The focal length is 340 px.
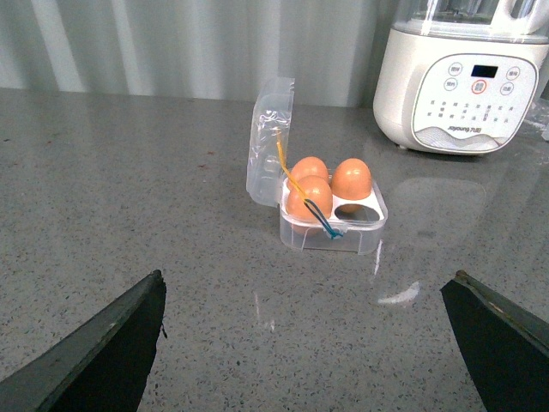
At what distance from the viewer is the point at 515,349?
7.5 cm

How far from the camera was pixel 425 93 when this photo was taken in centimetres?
47.0

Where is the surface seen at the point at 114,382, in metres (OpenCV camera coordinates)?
(-0.034, 0.037, 0.073)

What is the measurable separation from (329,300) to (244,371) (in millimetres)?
90

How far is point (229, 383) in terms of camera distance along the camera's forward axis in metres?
0.211

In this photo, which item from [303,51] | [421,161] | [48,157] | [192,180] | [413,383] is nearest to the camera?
[413,383]

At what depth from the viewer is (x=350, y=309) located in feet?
0.875

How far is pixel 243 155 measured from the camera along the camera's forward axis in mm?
510

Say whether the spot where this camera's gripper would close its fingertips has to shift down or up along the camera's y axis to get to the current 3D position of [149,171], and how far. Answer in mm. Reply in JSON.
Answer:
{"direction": "up", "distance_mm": 75}

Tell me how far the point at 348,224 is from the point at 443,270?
0.319ft

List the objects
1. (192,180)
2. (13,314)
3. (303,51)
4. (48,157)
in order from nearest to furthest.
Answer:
(13,314)
(192,180)
(48,157)
(303,51)

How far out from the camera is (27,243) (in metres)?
0.316

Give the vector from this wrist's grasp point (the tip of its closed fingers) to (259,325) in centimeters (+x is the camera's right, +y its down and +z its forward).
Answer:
(-1.9, 6.2, 14.8)

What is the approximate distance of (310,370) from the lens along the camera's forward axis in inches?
8.71

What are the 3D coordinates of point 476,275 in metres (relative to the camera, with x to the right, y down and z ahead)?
(0.184, 0.059, 0.308)

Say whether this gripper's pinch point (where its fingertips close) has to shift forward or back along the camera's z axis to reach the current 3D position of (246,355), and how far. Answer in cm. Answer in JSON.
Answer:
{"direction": "forward", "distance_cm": 12.6}

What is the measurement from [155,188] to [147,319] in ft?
1.157

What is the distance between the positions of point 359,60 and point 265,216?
485 mm

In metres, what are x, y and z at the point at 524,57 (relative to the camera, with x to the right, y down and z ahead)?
(0.321, -0.198, 0.435)

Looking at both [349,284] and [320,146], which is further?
[320,146]

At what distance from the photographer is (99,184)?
418 mm

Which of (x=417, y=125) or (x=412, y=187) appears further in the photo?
(x=417, y=125)

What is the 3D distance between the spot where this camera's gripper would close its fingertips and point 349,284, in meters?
0.201

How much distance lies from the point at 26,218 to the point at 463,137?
0.561 metres

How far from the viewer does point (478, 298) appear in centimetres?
8.6

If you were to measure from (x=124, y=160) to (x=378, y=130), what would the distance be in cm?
45.1
